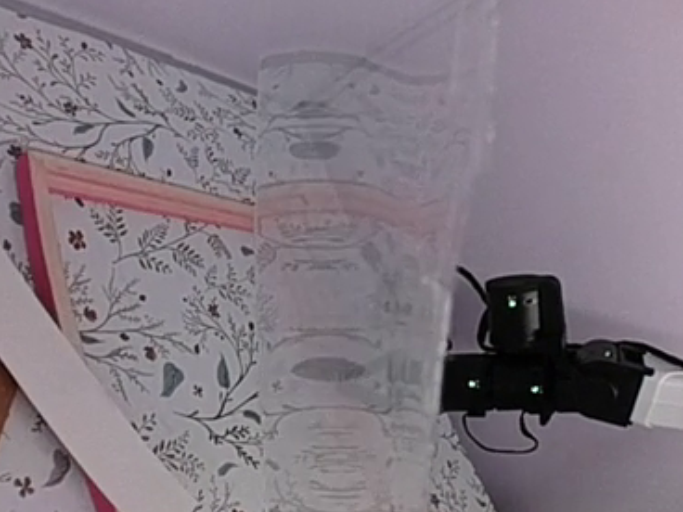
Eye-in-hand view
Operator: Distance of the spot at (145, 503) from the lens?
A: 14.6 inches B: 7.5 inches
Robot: A
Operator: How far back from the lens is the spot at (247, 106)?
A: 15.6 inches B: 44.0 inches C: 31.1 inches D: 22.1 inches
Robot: C
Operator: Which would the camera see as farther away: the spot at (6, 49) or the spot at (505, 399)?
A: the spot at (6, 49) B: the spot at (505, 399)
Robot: B
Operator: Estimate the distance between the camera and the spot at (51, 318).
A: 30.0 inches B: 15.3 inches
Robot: B
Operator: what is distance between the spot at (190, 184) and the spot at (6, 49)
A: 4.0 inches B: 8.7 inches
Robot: B
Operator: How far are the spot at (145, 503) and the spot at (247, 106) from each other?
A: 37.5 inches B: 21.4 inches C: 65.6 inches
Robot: B
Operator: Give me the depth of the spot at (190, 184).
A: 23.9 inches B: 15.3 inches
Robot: A
